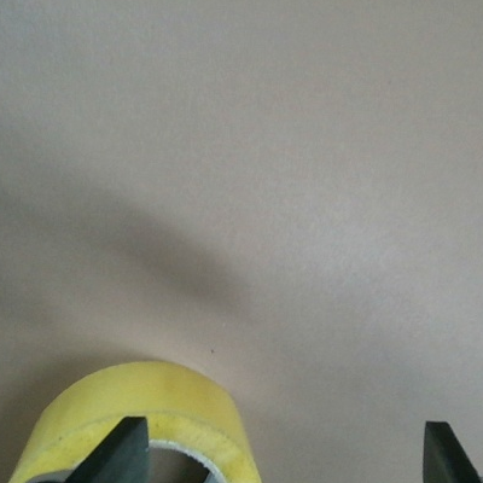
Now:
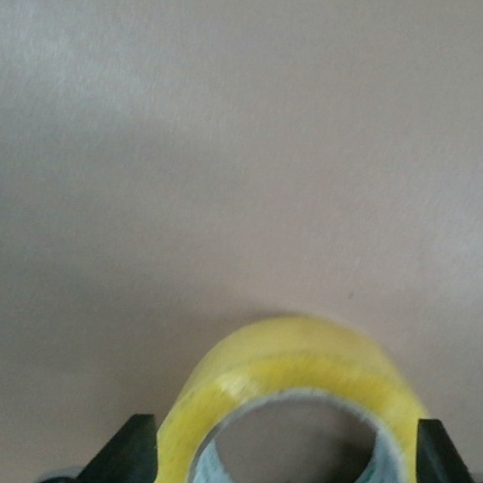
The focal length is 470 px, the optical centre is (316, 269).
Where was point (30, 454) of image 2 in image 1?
out of view
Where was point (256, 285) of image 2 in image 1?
[130, 332]
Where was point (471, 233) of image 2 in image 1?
[317, 315]
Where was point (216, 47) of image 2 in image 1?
[133, 123]
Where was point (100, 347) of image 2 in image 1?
out of view
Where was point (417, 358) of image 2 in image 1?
[256, 405]
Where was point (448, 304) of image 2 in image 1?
[289, 367]
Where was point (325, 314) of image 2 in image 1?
[187, 363]
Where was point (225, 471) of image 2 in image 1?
out of view
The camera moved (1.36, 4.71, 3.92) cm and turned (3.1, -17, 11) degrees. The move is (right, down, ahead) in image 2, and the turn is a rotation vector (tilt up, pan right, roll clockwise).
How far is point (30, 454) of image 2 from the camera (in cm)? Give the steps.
Match in image 1: out of view, so can't triangulate
Depth ≈ 20.8 cm
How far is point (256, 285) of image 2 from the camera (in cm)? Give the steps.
Match in image 1: (130, 332)
Lens distortion: small
Corrected for the turn = (130, 332) rotated by (-3.1, 17, -11) degrees = (293, 373)
Shift in y = 373 − 285 = 88 px
Pixels from centre = 373 − 269 = 104 px
Depth = (focal length × move down − pixels from centre × move ahead) / shift = (470 × 4.71 − 104 × 3.92) / 88 = (2213.7 − 407.68) / 88 = 1806.02 / 88 = 20.5 cm
